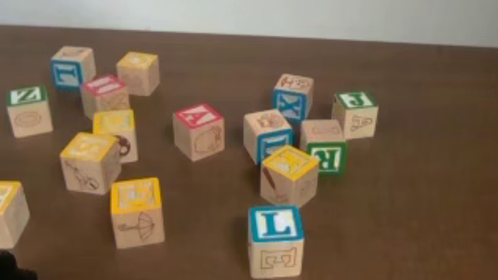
Right or left: which direction should I push the yellow block seen at (135, 197) to close its gap with the photo's centre line? right
Suppose the robot is aiming for the cube seen at (274, 221) but is positioned above the yellow block seen at (135, 197) by mistake. To fix this, should it move right or left? right
